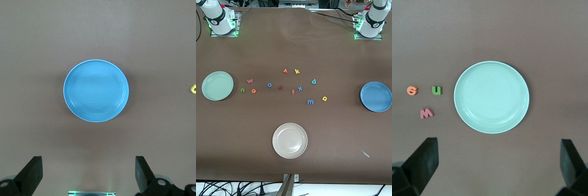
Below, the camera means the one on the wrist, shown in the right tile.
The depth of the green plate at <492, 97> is 567 mm.
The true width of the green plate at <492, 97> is 199 mm.
